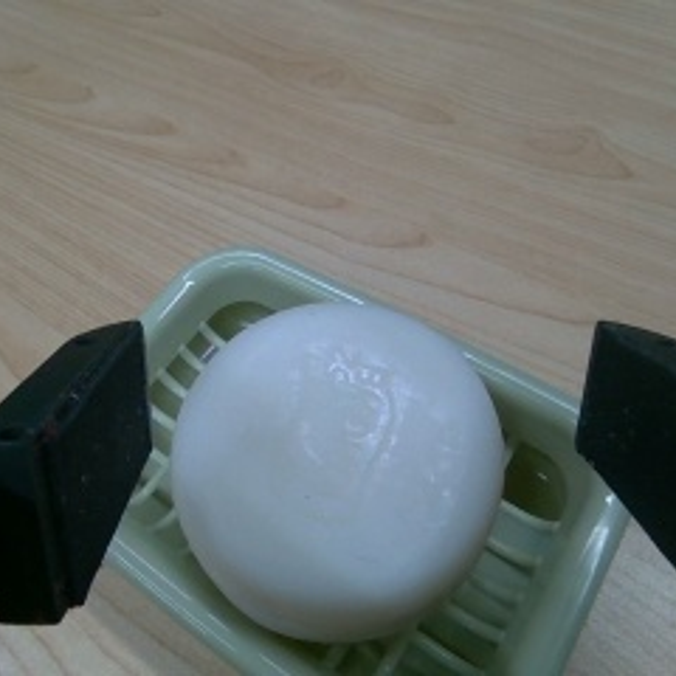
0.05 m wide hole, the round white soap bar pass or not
No.
